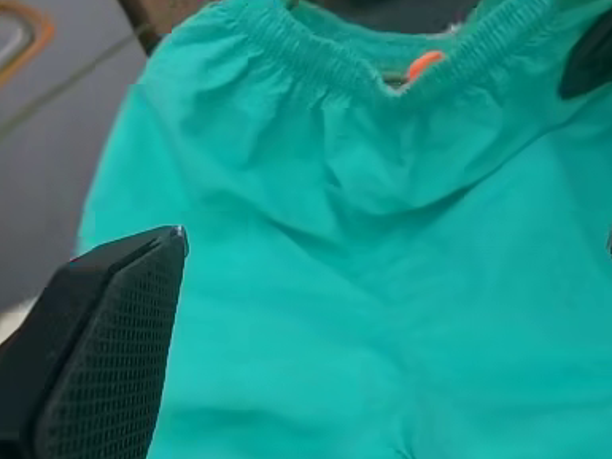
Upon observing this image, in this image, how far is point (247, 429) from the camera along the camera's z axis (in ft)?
1.00

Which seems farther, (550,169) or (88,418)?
(550,169)

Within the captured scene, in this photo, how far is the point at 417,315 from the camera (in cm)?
32.9

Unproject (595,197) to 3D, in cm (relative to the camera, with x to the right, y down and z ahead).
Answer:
(15.0, -1.6, 31.4)

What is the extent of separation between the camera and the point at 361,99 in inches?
12.68

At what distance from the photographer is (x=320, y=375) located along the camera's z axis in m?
0.32

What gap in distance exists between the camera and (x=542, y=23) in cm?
29.2

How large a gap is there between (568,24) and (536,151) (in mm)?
67

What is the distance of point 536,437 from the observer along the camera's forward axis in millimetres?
263

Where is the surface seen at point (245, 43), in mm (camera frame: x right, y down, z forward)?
(-30, -94, 313)

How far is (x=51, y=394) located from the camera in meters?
0.06

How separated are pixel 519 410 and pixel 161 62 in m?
0.24

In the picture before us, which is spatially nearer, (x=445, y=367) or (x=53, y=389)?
(x=53, y=389)

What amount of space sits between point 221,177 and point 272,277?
60mm

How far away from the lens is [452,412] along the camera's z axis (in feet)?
0.94

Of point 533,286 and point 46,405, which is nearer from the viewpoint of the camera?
point 46,405

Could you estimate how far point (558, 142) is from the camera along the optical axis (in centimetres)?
31.8

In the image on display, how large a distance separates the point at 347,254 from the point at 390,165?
5.5cm

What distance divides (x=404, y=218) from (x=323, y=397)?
0.10m

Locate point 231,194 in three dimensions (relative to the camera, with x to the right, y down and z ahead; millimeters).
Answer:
(-39, -18, 330)

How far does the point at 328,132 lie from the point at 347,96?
22 mm
